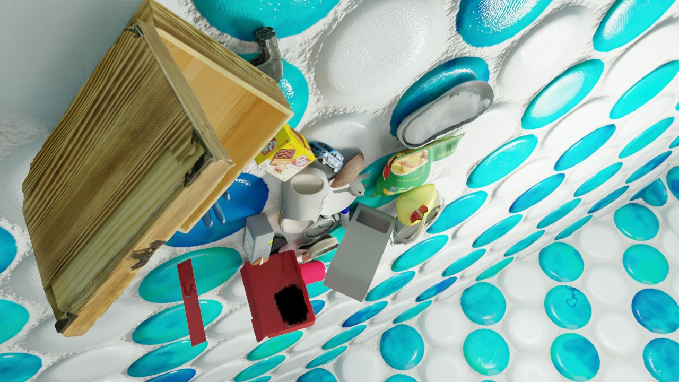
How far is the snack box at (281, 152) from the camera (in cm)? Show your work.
Edges: (303, 136), (269, 173)
Physical span ≈ 9.8 cm
Span in the image = sqrt((303 - 269)^2 + (173 - 136)^2) = 50 px
Focal length ≈ 490 px
Distance from the camera = focal length * physical span / span in the image = 490 * 9.8 / 50 = 96.0 cm
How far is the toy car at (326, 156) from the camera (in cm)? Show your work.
Edges: (308, 142), (342, 166)
Physical span ≈ 8.8 cm
Span in the image = sqrt((342 - 308)^2 + (166 - 142)^2) = 42 px
Distance from the camera = focal length * physical span / span in the image = 490 * 8.8 / 42 = 102.7 cm
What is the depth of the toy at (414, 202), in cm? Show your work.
Edges: (417, 187), (417, 223)
Physical span ≈ 10.0 cm
Span in the image = 223 - 187 = 36 px
Distance from the camera = focal length * physical span / span in the image = 490 * 10.0 / 36 = 136.1 cm
